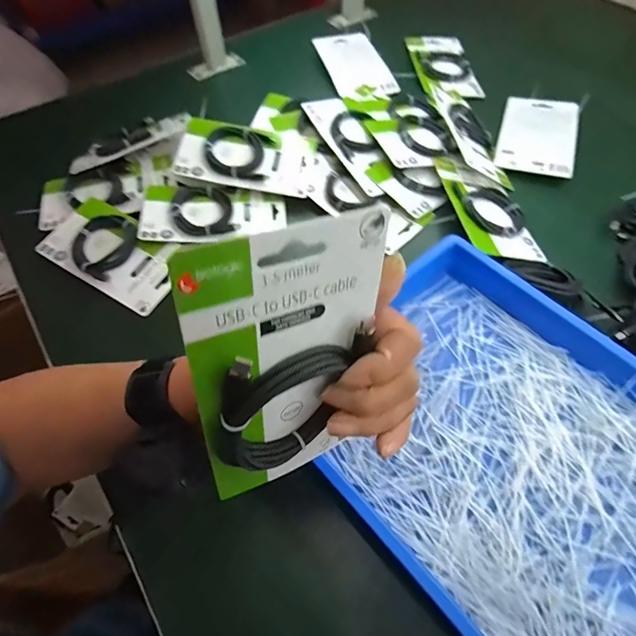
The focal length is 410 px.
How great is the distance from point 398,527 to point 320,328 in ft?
0.731

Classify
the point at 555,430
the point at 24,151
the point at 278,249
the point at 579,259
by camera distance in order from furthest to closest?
the point at 24,151
the point at 579,259
the point at 555,430
the point at 278,249

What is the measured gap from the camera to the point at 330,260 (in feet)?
0.606

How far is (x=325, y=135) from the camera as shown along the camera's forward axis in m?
0.578

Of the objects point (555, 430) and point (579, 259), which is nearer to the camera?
point (555, 430)

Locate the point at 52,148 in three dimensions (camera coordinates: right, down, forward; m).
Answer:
(-0.430, -0.275, 0.672)

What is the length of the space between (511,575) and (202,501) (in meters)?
0.255

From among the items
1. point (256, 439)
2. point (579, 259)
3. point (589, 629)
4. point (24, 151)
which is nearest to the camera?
point (256, 439)

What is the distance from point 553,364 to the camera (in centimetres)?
41.6

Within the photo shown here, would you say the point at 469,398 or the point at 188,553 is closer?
the point at 188,553

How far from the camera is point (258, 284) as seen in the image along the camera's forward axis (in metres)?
0.172

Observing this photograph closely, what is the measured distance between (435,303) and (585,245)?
0.244 m

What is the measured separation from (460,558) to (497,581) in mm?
28

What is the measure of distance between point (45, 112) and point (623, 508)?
0.935 metres

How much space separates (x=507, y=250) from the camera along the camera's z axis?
0.485 meters

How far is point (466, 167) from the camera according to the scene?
0.573 m

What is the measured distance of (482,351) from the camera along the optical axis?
0.429m

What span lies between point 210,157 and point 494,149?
40.1cm

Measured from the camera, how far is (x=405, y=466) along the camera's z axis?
14.41 inches

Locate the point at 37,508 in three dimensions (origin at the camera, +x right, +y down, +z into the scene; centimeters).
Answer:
(-64.9, 44.1, 96.0)

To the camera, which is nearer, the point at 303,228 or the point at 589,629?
the point at 303,228

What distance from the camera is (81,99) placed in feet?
2.273

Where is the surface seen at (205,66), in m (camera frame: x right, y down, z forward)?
(-0.207, -0.463, 0.764)
